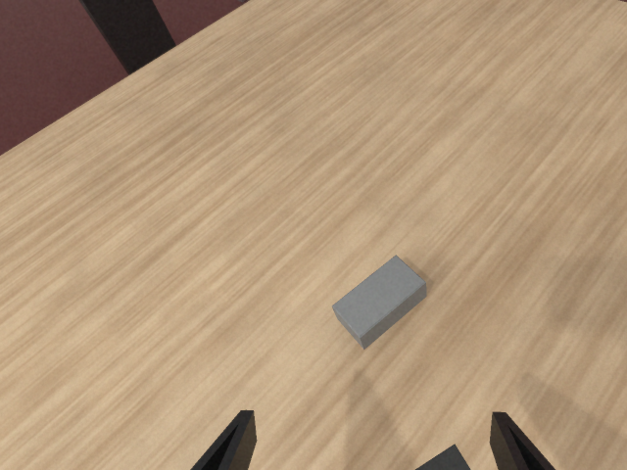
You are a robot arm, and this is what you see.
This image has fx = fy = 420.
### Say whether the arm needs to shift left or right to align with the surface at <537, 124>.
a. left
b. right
b

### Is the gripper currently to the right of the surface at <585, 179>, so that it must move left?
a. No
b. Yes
a

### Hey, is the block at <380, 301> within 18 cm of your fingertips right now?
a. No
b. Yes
b

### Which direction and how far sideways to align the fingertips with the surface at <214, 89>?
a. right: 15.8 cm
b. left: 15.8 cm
b

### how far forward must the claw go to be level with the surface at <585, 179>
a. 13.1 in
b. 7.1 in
b

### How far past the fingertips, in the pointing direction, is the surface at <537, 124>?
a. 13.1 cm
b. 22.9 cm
b

